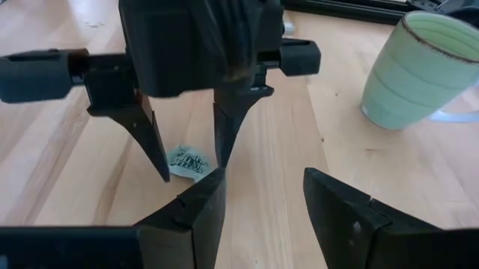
> Before grasping the pale green cup, does the gripper need to go left?
[a] Yes
[b] No
b
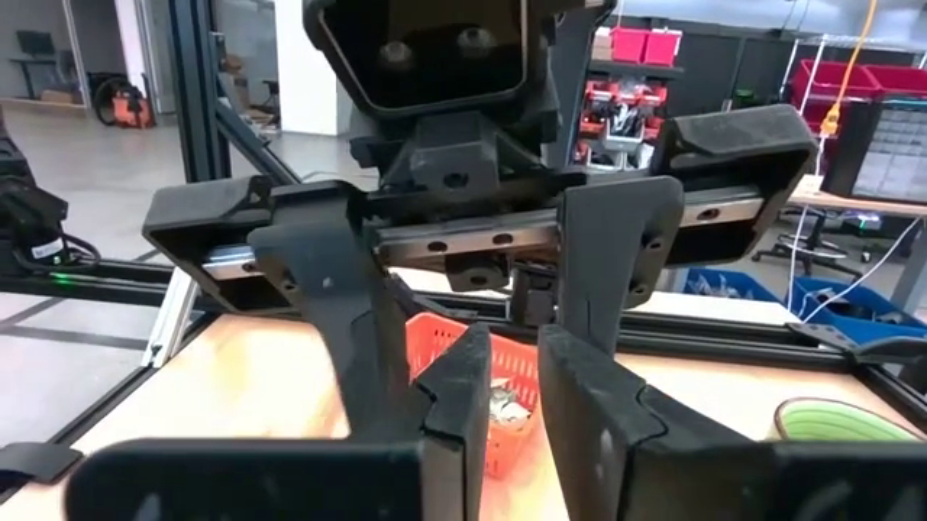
> Before grasping the orange bin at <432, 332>, does the gripper need to go left?
[a] Yes
[b] No
a
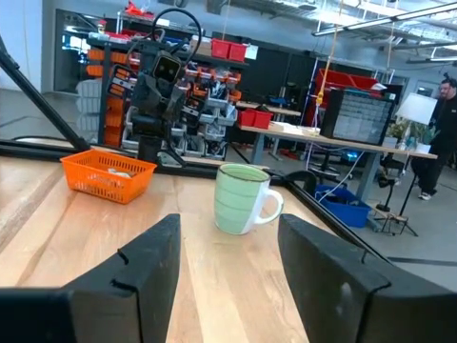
> Before grasping the pale green cup, does the gripper need to go left?
[a] No
[b] Yes
a
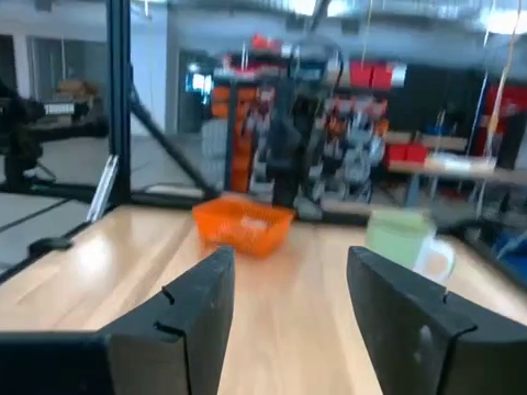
> Before grasping the orange bin at <255, 234>, does the gripper need to go left?
[a] No
[b] Yes
b
